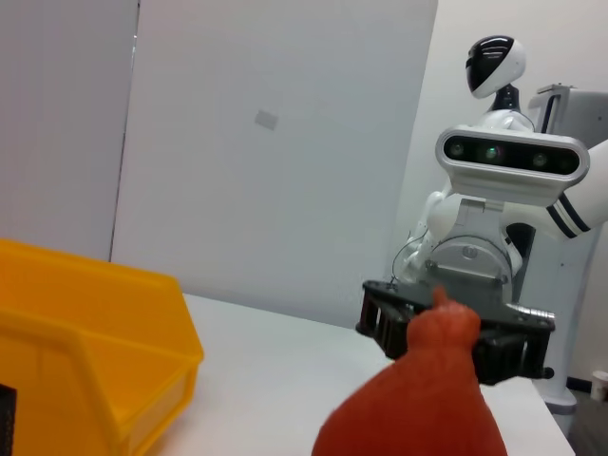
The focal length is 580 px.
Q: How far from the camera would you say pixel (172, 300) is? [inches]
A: 18.8 in.
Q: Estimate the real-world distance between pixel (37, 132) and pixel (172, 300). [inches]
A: 11.9 in.
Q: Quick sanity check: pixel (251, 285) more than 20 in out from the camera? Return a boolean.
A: True
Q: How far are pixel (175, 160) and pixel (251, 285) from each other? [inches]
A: 8.5 in.
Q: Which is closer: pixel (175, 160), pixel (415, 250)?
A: Pixel (175, 160).
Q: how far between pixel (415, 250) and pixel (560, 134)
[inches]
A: 23.6 in.
